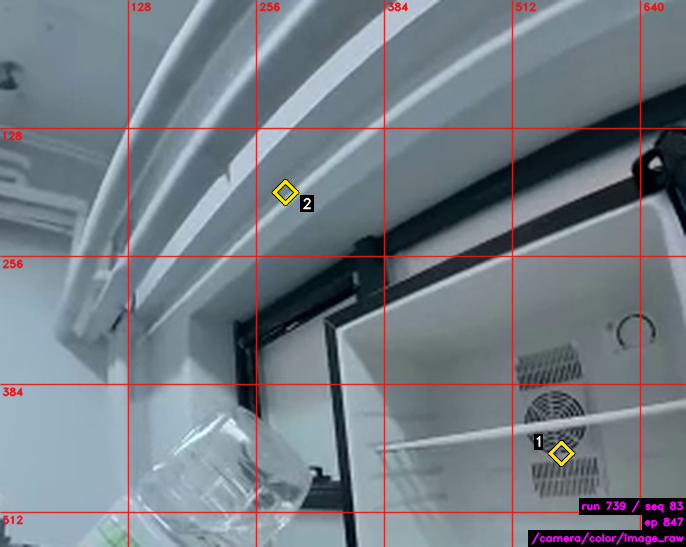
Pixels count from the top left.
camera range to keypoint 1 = 0.42 m
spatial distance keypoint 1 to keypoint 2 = 1.24 m
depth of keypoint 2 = 1.44 m
